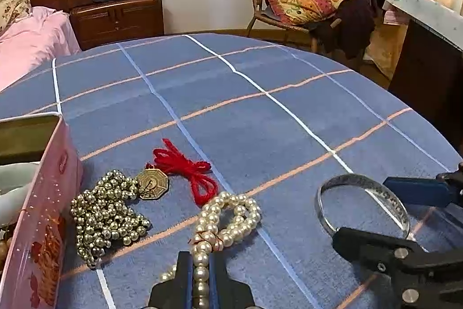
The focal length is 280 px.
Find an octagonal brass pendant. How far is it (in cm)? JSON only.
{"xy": [152, 184], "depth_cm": 17.5}
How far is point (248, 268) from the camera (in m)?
0.140
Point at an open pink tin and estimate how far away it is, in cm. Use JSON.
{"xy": [33, 251], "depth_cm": 11.0}
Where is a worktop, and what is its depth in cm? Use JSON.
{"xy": [239, 95], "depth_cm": 24.2}
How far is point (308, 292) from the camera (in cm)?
12.8
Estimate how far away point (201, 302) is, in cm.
10.4
